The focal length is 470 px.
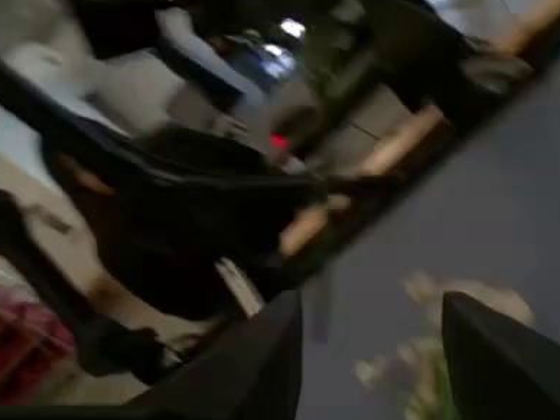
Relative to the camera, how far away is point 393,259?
53.4 cm

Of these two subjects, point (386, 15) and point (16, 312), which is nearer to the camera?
point (386, 15)

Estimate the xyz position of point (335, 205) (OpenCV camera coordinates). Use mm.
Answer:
(87, -6, 714)

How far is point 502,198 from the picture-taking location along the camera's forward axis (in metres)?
0.452

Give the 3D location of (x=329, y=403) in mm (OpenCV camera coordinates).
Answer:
(51, 193, 459)

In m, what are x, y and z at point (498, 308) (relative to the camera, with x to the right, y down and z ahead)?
(0.165, 0.074, 0.336)

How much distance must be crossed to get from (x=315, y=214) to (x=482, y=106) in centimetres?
30.4

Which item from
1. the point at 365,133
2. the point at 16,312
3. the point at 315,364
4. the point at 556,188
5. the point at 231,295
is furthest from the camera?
the point at 16,312

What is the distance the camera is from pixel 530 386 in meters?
0.065

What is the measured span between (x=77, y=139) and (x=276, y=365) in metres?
0.554

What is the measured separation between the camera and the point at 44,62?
461.2 centimetres

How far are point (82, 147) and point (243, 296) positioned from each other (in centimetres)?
26.4

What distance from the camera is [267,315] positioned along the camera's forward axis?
9.1 centimetres

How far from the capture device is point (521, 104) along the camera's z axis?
0.534m

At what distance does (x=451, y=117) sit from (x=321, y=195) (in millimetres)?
193

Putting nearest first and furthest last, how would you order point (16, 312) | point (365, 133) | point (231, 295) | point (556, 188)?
1. point (556, 188)
2. point (231, 295)
3. point (365, 133)
4. point (16, 312)

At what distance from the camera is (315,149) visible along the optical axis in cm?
94.7

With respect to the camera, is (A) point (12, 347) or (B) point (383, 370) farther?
(A) point (12, 347)

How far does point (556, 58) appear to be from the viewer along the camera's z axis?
53.8 cm

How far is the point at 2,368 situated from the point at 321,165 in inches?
173.17

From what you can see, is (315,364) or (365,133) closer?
(315,364)

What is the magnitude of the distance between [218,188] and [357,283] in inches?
8.28

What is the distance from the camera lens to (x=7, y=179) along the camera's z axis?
482.8 cm
